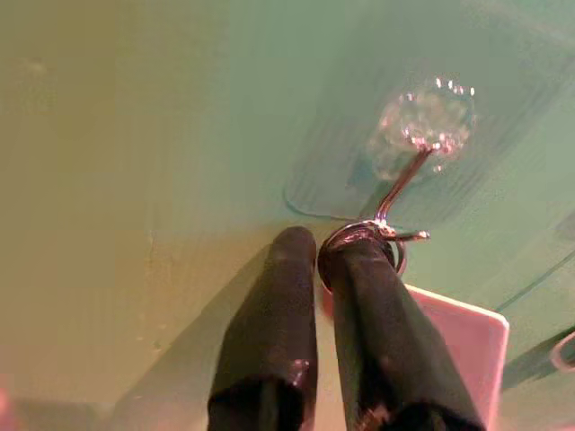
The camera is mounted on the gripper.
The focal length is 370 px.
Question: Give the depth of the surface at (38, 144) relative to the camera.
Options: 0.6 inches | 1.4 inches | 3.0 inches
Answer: 3.0 inches

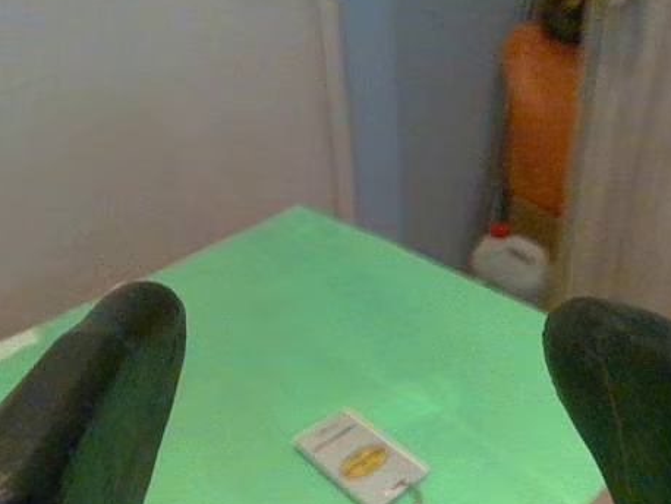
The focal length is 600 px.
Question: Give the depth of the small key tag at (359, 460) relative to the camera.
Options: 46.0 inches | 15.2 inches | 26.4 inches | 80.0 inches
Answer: 15.2 inches

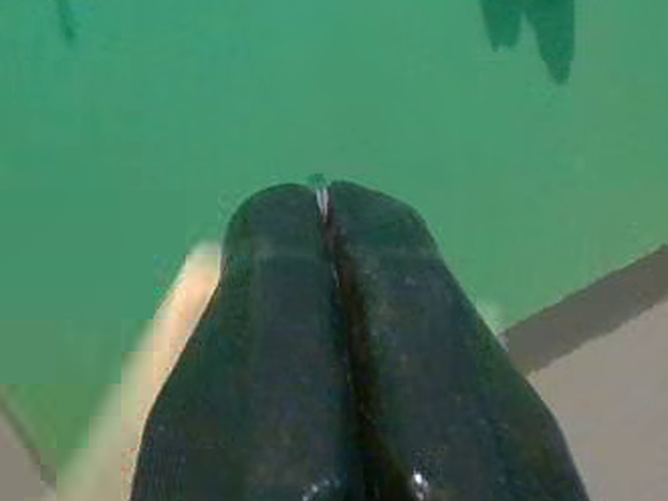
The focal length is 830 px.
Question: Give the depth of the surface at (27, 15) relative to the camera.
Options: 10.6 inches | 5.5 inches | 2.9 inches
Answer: 10.6 inches

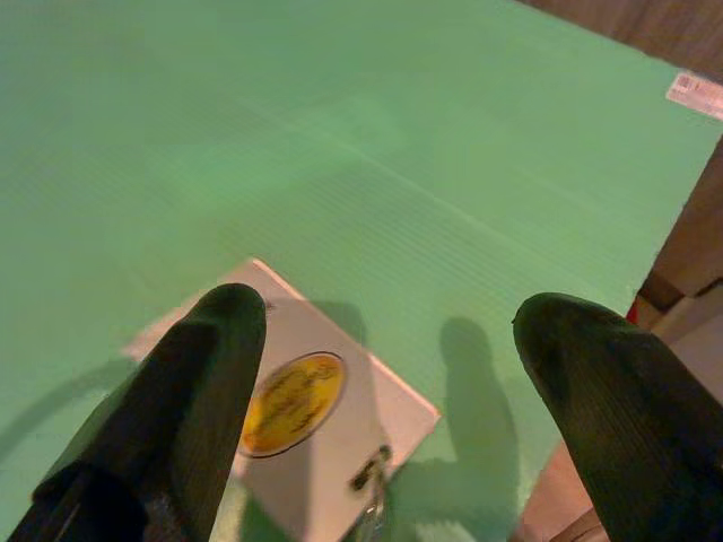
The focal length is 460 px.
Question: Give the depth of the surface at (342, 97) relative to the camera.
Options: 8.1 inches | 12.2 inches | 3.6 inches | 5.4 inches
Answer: 8.1 inches

